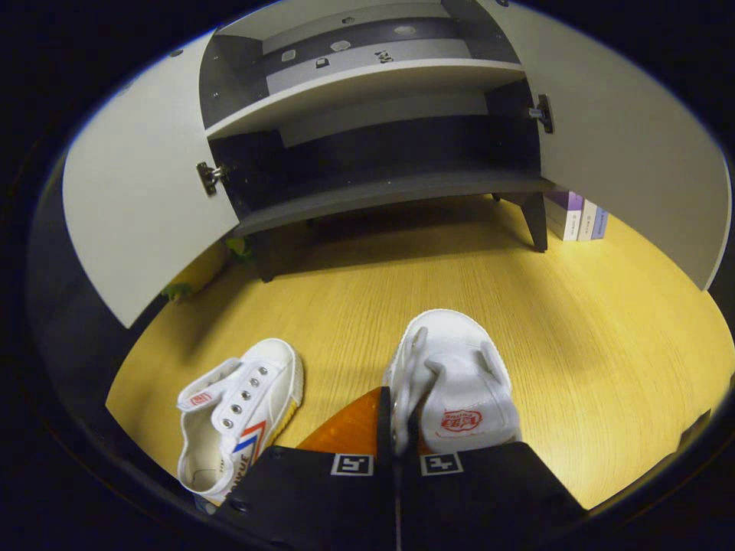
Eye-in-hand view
Could you estimate how far the cabinet seen at x=377, y=176 is from the camera?
Approx. 38.6 centimeters
Which is closer to where the photo was taken from, pixel x=466, y=338 or the floor seen at x=590, y=306?
Pixel x=466, y=338
Camera distance of pixel x=325, y=138?
Approx. 47.3 centimeters
Depth comparison between pixel x=197, y=212 and pixel x=556, y=402: which is farther?
Pixel x=197, y=212
What's the straight distance from pixel x=466, y=338 over to pixel x=457, y=364?
Approx. 2.9 centimeters
How far away does pixel x=457, y=364 sit from the point where this was shot?
Approx. 12.9 centimeters
What is the depth value of pixel x=445, y=352?
Approx. 14.1 centimeters
